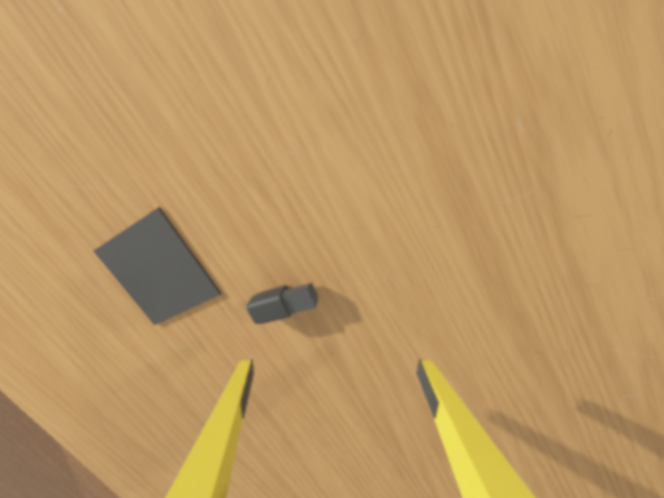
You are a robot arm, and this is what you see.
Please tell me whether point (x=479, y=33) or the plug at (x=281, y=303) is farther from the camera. plug at (x=281, y=303)
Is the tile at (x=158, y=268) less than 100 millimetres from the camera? No.
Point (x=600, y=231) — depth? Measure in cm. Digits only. 15.8
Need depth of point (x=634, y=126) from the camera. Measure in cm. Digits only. 14.1
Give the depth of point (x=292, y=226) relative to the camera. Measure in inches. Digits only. 7.1
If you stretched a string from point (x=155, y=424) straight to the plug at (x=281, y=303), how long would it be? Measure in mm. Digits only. 203
